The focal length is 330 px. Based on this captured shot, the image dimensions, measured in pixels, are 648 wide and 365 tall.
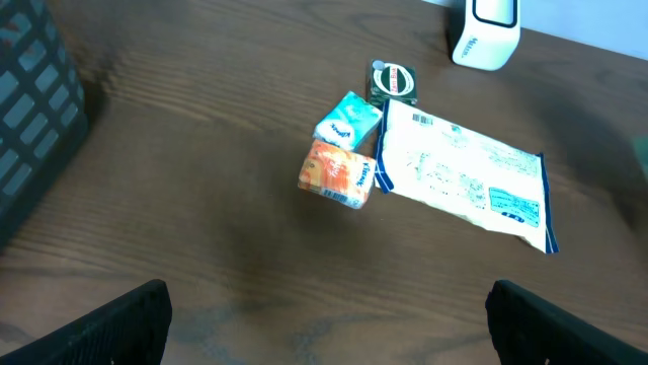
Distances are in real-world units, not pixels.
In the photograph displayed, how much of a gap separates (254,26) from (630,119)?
2.002 feet

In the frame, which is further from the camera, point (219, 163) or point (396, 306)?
point (219, 163)

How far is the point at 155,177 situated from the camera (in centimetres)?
33.5

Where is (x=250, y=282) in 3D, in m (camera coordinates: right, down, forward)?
(-0.071, 0.093, 0.307)

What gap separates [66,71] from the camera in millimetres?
276

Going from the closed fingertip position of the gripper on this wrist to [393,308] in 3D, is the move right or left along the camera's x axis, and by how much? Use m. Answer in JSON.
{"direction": "right", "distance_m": 0.066}

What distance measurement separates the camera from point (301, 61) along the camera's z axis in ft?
1.471

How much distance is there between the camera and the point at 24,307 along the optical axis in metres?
0.264

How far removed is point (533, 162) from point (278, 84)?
32.8 cm

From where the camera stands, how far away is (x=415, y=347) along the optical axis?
1.014 ft

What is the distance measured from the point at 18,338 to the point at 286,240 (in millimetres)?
223

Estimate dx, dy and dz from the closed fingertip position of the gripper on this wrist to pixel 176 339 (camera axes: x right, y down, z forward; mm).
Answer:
(-126, 98, 180)

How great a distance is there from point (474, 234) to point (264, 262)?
0.779 ft

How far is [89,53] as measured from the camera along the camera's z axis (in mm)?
389

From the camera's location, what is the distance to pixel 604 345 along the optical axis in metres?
0.061

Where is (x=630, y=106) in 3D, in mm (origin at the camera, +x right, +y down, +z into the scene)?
(508, -127, 545)

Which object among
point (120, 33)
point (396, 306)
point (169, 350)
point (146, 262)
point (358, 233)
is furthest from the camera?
point (120, 33)

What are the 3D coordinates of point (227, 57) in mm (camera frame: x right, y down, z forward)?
(-130, -163, 427)

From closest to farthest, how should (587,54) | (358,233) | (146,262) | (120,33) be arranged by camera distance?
(146,262)
(358,233)
(120,33)
(587,54)

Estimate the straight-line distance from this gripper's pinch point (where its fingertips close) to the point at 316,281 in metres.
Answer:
0.232

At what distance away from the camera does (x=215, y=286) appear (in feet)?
0.982

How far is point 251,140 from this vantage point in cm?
37.6

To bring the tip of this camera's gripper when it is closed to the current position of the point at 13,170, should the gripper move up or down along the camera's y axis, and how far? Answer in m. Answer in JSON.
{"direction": "up", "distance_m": 0.043}

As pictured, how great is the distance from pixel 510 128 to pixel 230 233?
0.406 m

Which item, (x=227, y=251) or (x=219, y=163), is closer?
(x=227, y=251)

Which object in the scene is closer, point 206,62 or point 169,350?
point 169,350

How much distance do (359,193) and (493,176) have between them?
0.515ft
